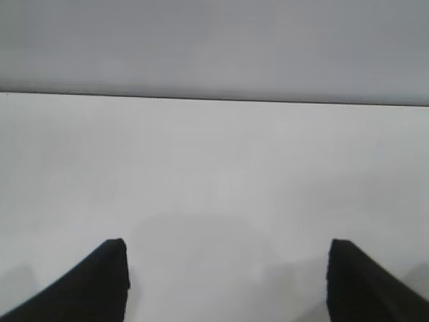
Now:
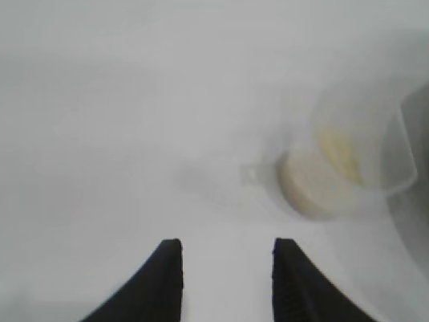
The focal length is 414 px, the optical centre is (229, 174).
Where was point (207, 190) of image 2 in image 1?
out of view
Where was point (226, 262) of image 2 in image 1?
out of view
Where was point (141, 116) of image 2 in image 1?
out of view
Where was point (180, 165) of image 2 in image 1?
out of view
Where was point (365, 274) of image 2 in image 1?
out of view
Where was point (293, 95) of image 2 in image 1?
out of view
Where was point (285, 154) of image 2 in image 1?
out of view
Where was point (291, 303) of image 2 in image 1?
on the gripper
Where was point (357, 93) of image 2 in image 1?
out of view
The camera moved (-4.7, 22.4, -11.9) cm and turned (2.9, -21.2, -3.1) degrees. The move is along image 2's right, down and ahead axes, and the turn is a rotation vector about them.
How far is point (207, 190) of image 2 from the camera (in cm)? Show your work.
Match in image 1: out of view, so can't triangulate
Depth by eye ≈ 29.7 cm
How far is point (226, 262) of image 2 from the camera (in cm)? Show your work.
Match in image 1: out of view, so can't triangulate
Depth by eye ≈ 27.9 cm
